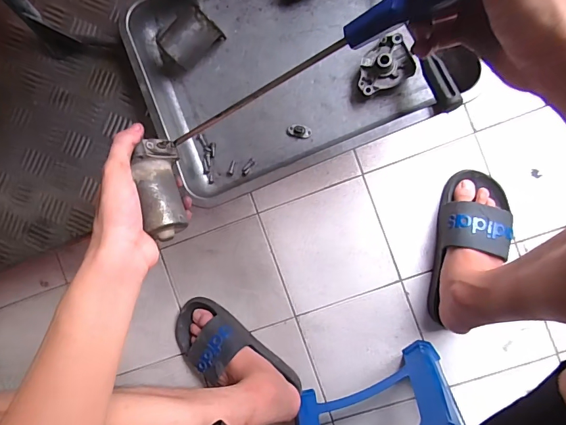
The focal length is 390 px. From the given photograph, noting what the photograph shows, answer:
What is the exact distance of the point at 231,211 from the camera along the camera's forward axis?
709 millimetres

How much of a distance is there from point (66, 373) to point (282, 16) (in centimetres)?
47.0

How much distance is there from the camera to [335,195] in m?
0.692

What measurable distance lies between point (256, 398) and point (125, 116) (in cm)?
45.7

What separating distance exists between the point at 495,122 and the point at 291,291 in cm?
45.8

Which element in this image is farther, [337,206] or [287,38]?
[337,206]

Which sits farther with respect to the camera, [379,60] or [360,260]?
[360,260]

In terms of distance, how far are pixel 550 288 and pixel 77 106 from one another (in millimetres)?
633

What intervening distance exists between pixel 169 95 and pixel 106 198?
244mm

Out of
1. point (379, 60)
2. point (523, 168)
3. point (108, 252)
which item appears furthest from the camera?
point (523, 168)

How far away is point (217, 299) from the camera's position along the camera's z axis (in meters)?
0.719

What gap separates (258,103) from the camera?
0.518 meters

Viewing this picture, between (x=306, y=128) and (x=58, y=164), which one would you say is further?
(x=58, y=164)

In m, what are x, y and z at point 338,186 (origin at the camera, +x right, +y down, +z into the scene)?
(0.099, -0.046, 0.692)

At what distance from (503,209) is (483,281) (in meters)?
0.160

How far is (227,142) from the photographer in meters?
0.527

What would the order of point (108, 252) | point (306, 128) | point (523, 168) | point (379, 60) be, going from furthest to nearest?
1. point (523, 168)
2. point (306, 128)
3. point (379, 60)
4. point (108, 252)

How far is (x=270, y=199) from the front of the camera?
2.313 feet

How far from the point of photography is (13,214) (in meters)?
0.570

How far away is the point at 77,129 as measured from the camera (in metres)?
0.555

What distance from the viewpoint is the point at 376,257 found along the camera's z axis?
0.689 meters

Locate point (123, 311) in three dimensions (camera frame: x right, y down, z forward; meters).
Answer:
(-0.132, 0.082, 0.323)

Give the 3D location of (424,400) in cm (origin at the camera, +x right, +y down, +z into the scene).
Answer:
(19.5, 25.8, 53.2)
